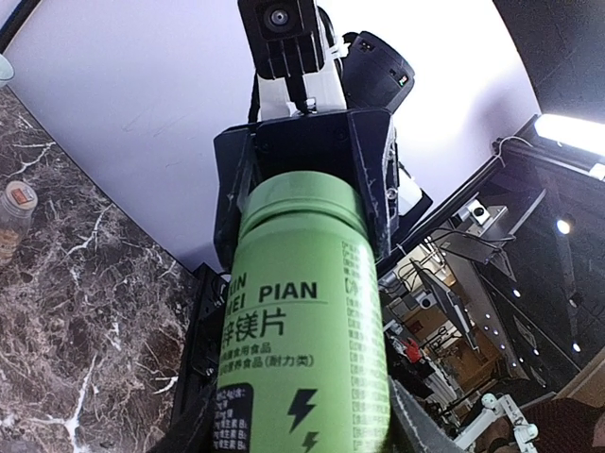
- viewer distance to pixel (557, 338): 365.3 cm
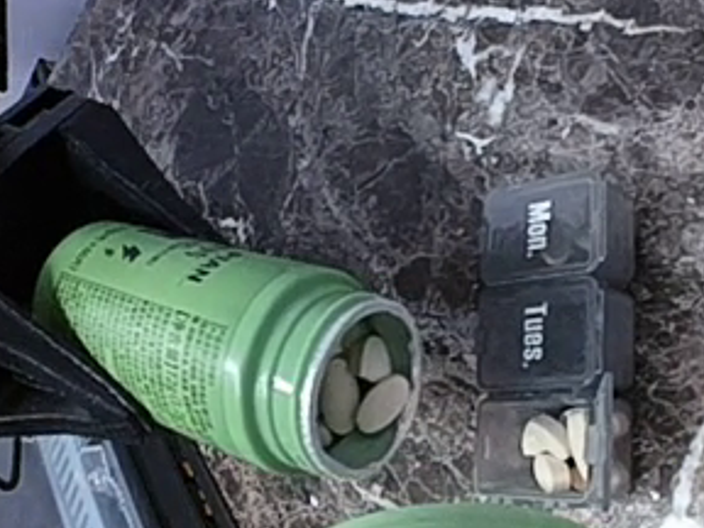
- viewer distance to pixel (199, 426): 18.9 cm
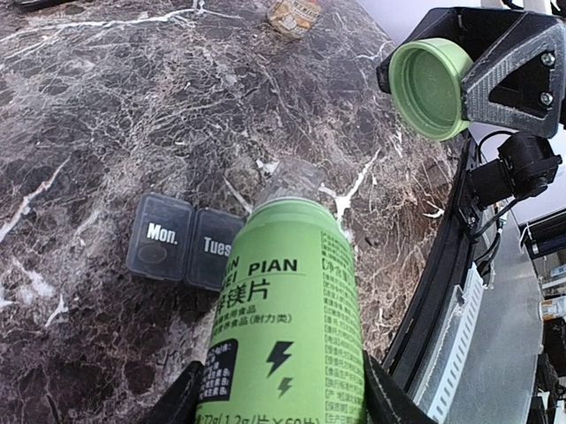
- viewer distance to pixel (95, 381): 11.2 cm
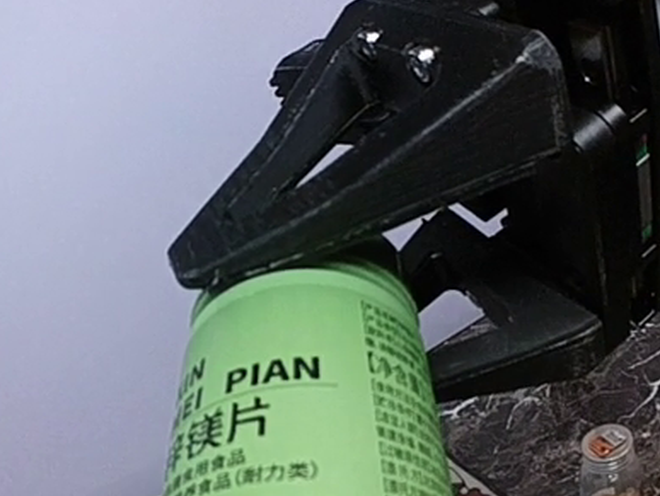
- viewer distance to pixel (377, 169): 9.6 cm
